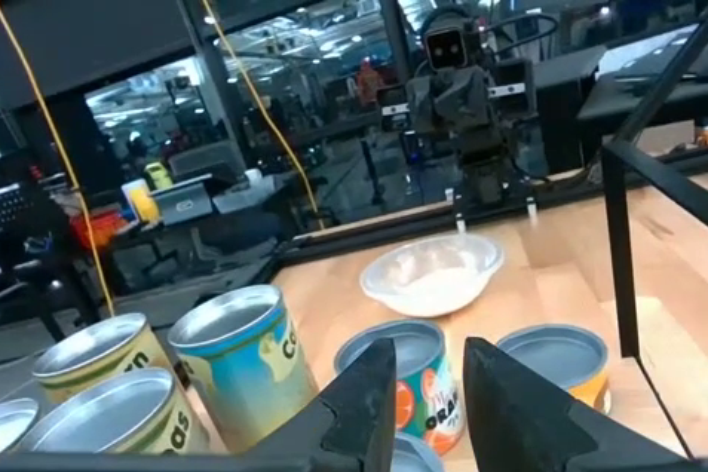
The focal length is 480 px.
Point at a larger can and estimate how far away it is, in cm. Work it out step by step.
Position in the image: (235, 342)
Edge pixels: (206, 386), (296, 336)
Apparent span = √((296 - 206)² + (386 - 336)²) = 103 px
Physical span ≈ 5.7 cm
Depth = focal length × physical span / apparent span = 480 × 5.7 / 103 = 26.6 cm
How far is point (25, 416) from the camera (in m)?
0.240
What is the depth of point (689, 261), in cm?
47.4
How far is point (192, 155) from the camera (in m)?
2.329
